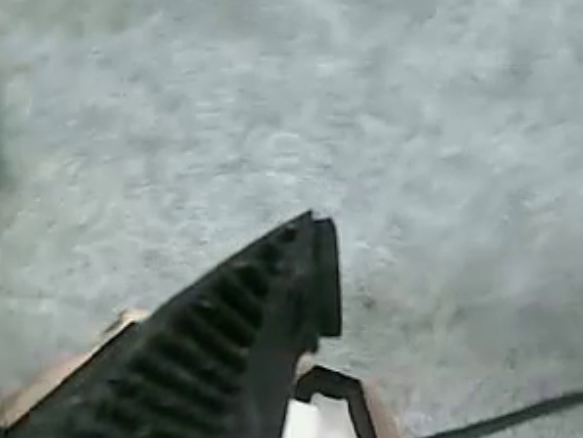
What's the depth to the point at (198, 345)? Round it. Tell me briefly. From where the picture was taken, the point at (198, 345) is about 11cm away.
Range to the point at (317, 378)? Round it. Tell me briefly. The camera sees the point at (317, 378) at a depth of 26cm.
What's the camera depth reading for the point at (343, 431)? Round it. Tell me briefly. Seen from the camera, the point at (343, 431) lies at a depth of 27cm.
What's the depth to the point at (186, 100)? Round it. Tell me briefly. The camera sees the point at (186, 100) at a depth of 22cm.
Is the point at (126, 143) nearer than 10cm to the camera or not? True or false? False
Checking: how far is the point at (548, 79) from my camera right now? Round it. Tell me briefly. The estimated depth of the point at (548, 79) from the camera is 21cm.
